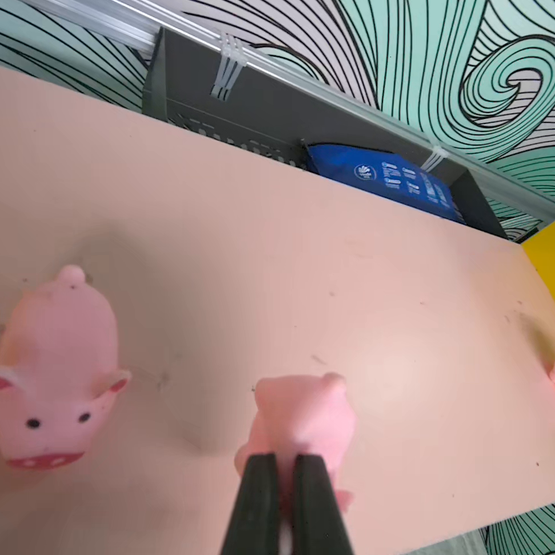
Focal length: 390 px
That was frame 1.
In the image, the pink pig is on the left.
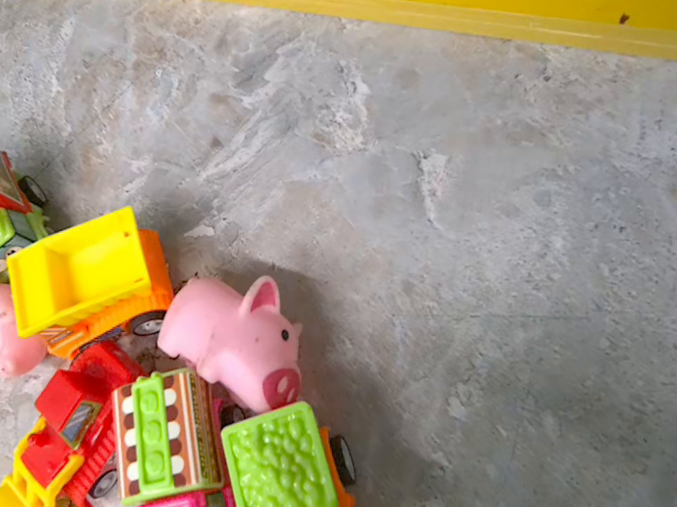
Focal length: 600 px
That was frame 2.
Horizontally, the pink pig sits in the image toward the left.
